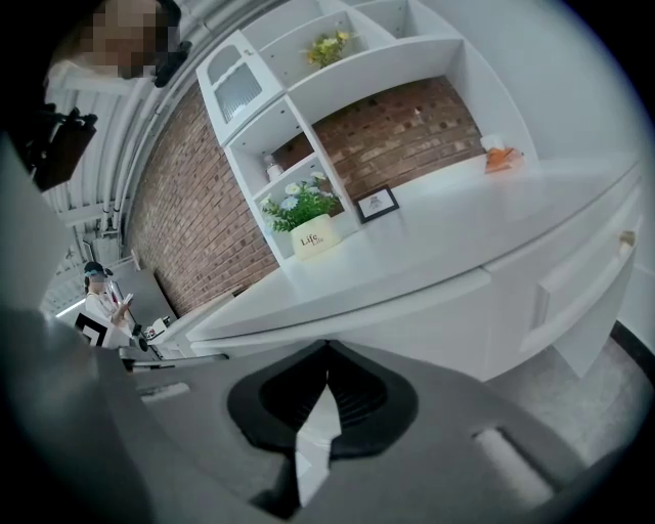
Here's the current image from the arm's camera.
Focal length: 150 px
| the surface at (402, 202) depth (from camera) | 55.7 centimeters. |
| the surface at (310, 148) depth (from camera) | 64.3 centimeters. |
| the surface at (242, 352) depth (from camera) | 14.0 centimeters. |
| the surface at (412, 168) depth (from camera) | 58.5 centimeters. |
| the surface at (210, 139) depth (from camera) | 72.1 centimeters. |
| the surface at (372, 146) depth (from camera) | 59.2 centimeters. |
